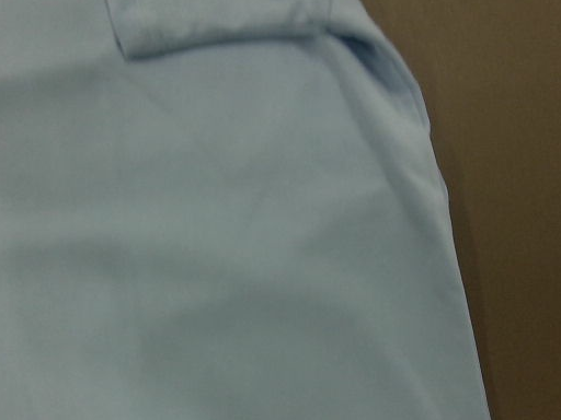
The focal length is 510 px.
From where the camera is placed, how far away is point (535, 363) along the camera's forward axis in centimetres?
20.8

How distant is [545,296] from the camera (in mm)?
211

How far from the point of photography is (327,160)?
0.719 feet

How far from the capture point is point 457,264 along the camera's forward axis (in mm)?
216

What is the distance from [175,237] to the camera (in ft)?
0.73

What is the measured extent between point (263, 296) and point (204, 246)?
3.4cm

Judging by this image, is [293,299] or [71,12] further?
[71,12]

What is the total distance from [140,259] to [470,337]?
14.5 centimetres

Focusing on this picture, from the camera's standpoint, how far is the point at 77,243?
8.79 inches

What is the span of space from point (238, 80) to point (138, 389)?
143 mm

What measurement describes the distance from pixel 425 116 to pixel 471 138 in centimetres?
2.2

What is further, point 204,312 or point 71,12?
point 71,12

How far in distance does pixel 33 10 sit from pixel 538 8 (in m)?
0.23

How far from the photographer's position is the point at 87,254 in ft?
0.73

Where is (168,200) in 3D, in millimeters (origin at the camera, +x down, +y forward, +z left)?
(-4, 224, 50)

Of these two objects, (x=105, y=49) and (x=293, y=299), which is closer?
(x=293, y=299)

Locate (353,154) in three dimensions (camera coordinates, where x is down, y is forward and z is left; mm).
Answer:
(-24, 219, -31)

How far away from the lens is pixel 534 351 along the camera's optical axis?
8.23 inches

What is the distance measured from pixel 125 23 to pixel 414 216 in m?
0.16

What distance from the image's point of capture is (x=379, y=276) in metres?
0.21

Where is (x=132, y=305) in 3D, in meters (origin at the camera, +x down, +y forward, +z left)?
(0.042, 0.221, 0.066)
